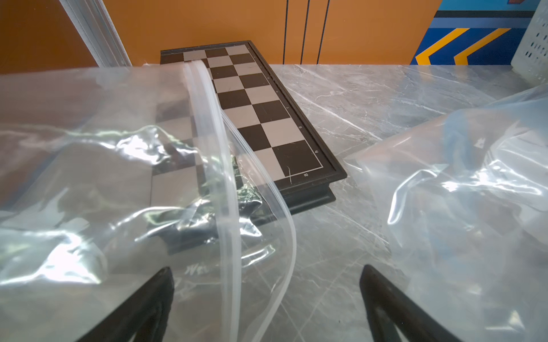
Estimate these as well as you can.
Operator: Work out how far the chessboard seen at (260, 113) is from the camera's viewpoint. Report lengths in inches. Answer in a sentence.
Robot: The chessboard seen at (260, 113) lies at roughly 8.5in from the camera.
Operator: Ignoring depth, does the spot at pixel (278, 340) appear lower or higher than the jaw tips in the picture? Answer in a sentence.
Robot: In the picture, the spot at pixel (278, 340) appears lower than the jaw tips.
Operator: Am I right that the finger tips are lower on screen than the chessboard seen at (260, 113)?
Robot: Yes.
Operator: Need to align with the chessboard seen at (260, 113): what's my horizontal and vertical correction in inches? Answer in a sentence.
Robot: The planar move that aligns the end effector with the chessboard seen at (260, 113) is 0.3in left and 1.6in up.
